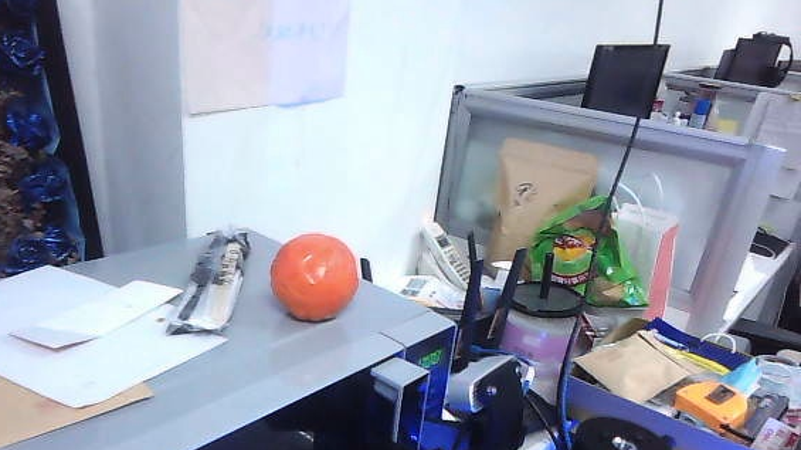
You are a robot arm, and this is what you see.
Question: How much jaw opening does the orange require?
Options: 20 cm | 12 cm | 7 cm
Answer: 7 cm

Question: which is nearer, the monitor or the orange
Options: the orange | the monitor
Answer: the orange

